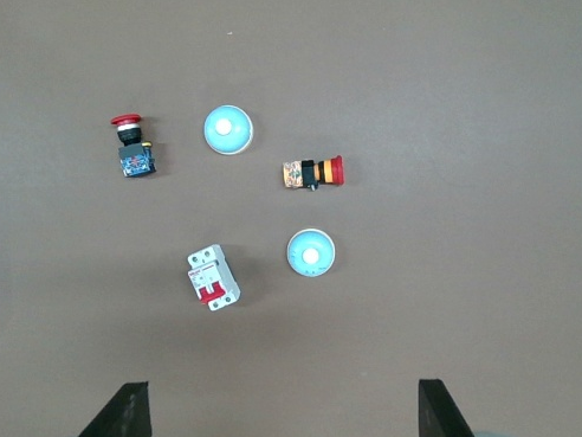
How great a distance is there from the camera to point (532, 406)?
617mm

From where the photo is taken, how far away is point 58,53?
624mm

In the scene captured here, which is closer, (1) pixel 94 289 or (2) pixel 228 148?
(2) pixel 228 148

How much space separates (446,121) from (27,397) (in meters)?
0.696

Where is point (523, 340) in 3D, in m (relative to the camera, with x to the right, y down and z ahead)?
(0.321, 0.168, 0.612)

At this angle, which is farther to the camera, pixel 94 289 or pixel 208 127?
pixel 94 289

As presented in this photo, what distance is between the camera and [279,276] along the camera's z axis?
2.055ft

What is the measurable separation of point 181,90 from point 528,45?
463mm

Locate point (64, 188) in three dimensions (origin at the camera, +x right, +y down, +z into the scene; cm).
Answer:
(-30.7, -4.0, 63.6)

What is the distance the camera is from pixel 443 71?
59.5cm

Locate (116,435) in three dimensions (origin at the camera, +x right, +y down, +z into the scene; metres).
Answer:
(-0.047, 0.059, 0.126)

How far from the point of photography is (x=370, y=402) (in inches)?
24.80

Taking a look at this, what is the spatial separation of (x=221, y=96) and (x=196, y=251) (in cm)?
21.1

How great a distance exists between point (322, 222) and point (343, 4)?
0.945ft

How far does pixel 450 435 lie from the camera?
0.113 meters

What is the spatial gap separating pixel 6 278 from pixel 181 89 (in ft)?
1.175

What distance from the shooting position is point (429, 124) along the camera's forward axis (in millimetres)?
601

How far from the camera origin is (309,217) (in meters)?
0.619

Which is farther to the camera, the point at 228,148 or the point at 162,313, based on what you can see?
the point at 162,313

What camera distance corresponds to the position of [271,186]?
2.032 feet

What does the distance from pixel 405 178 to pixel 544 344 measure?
0.987 feet
